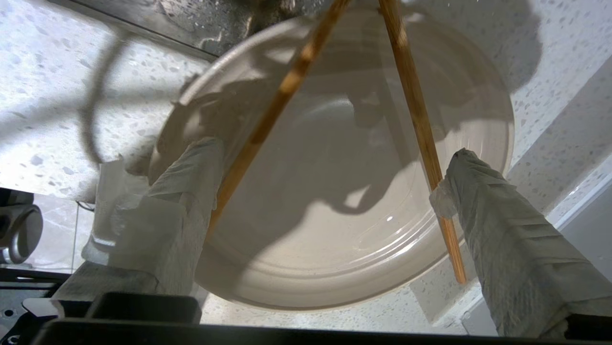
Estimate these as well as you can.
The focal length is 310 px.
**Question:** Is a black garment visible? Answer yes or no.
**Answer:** no

**Question:** is there a cream plate here
Answer yes or no.
**Answer:** yes

